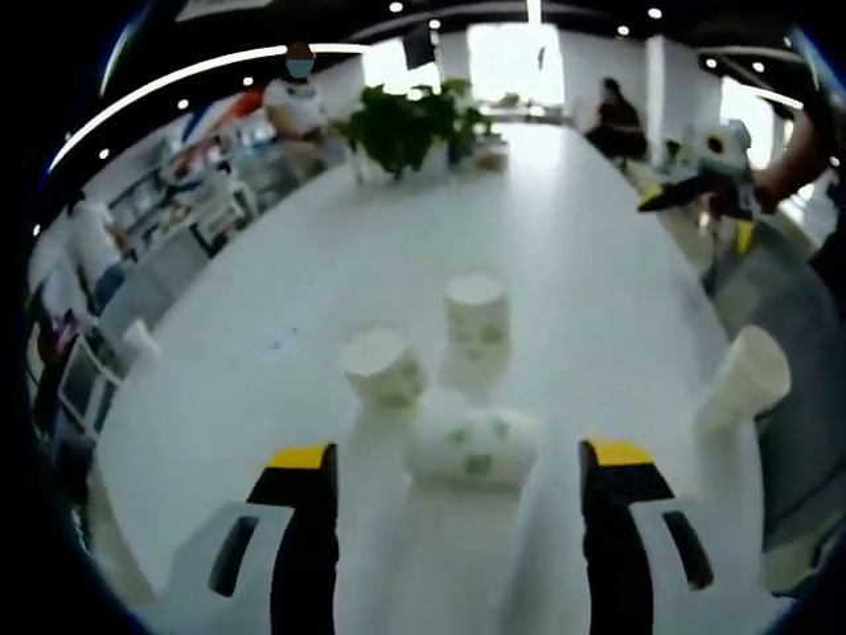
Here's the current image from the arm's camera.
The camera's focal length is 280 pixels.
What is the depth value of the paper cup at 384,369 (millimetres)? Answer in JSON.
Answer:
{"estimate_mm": 185}
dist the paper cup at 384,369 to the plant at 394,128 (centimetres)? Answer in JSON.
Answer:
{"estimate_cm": 60}
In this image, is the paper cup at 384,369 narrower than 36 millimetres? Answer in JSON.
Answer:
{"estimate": false}
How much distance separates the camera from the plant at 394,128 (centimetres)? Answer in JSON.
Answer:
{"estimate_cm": 53}
